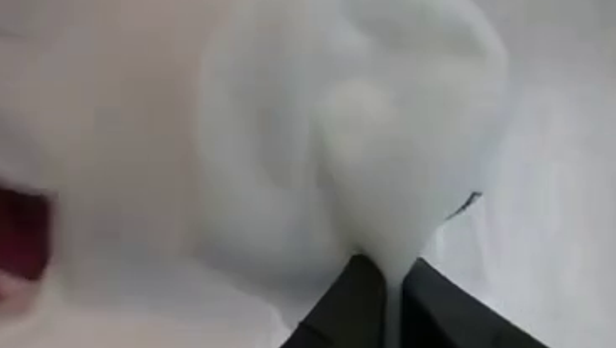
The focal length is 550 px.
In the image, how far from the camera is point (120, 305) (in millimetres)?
170

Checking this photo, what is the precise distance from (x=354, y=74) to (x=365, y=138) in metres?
0.016

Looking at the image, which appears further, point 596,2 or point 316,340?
point 596,2

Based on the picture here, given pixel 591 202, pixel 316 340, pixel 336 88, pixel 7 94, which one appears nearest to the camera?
pixel 316 340

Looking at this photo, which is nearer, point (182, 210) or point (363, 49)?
point (363, 49)

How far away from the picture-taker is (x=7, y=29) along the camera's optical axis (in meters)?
0.152

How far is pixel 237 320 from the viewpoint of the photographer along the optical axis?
0.176m

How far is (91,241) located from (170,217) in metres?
0.024

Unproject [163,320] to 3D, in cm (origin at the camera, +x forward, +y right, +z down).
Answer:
(17.3, -4.5, 4.6)

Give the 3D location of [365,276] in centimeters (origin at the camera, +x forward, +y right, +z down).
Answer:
(9.2, 1.0, 1.8)

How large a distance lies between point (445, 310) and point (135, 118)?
0.373 ft

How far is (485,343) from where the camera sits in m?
0.067

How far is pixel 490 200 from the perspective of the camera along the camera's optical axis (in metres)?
0.179

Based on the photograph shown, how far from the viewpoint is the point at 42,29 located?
0.504 ft

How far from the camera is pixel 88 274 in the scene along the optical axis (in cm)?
16.7

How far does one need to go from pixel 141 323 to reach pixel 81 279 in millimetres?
23

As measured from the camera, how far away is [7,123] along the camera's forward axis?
15.6 centimetres

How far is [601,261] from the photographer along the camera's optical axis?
0.188 meters

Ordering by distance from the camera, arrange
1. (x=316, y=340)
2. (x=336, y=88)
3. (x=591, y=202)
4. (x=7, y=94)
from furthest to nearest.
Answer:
(x=591, y=202), (x=7, y=94), (x=336, y=88), (x=316, y=340)

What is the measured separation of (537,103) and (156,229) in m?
0.127

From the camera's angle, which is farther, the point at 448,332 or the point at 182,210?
the point at 182,210

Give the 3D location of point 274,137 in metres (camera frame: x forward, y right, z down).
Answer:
(0.126, -0.008, -0.008)

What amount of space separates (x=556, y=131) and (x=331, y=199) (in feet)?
0.323
